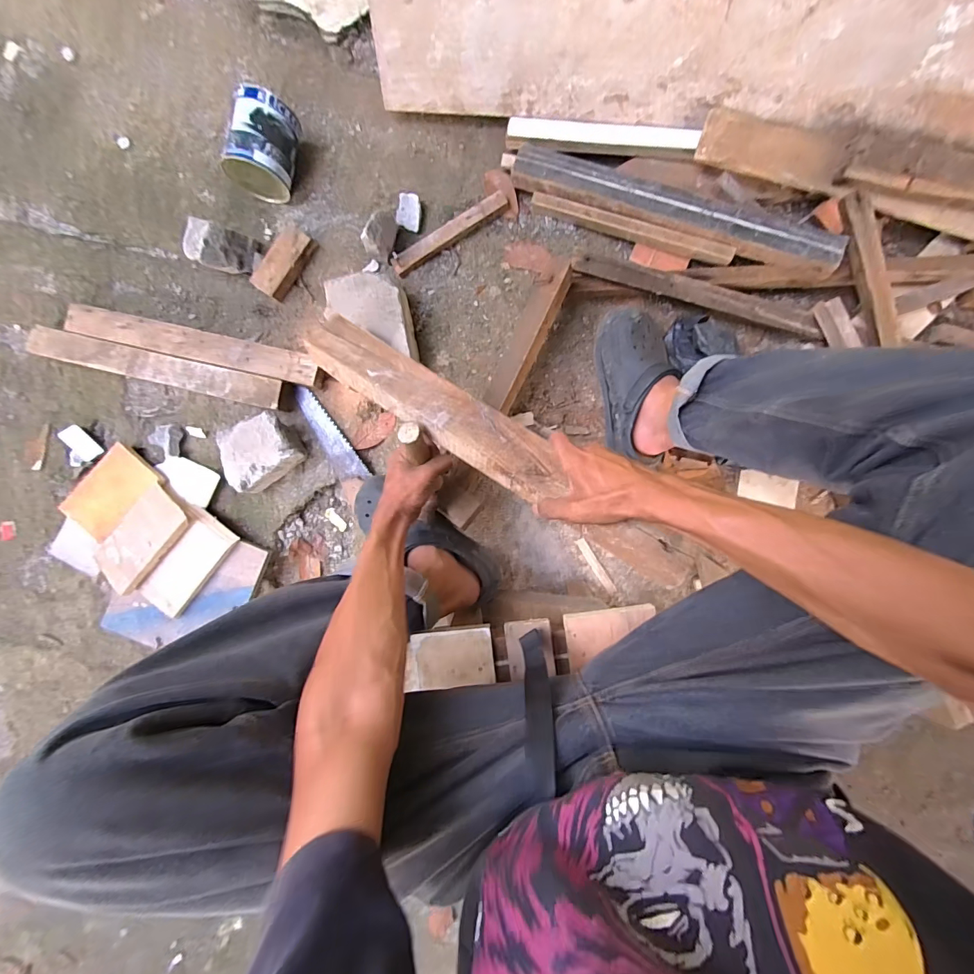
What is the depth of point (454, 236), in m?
0.756
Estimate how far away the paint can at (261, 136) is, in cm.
75.1
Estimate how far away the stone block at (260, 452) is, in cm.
77.4
